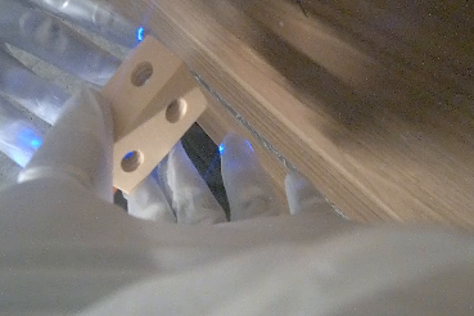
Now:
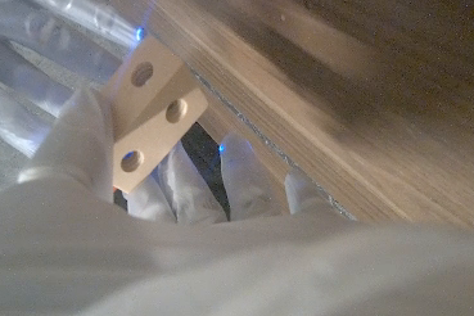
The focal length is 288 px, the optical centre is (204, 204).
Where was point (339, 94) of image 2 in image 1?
[335, 99]
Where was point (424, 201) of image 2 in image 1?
[417, 205]
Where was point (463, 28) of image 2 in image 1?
[452, 39]
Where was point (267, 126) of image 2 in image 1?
[265, 128]
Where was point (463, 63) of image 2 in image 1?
[452, 73]
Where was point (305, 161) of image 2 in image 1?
[301, 163]
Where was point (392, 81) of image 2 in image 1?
[385, 88]
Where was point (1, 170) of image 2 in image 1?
[0, 167]
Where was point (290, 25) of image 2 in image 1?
[287, 30]
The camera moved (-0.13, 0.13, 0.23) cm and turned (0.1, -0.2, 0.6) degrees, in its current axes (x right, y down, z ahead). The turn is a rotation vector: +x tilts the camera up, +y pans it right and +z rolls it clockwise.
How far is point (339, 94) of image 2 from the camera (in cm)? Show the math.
Match in image 1: (335, 99)
Lens distortion: small, but non-square pixels can throw off triangulation
Depth ≈ 16.8 cm
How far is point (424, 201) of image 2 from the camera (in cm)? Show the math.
Match in image 1: (417, 205)
Lens distortion: small
Without the rotation = (417, 205) rotated by (-0.1, 0.2, -0.6) degrees = (419, 203)
Shift in x = 419 - 424 = -5 px, too small to triangulate
Depth ≈ 16.6 cm
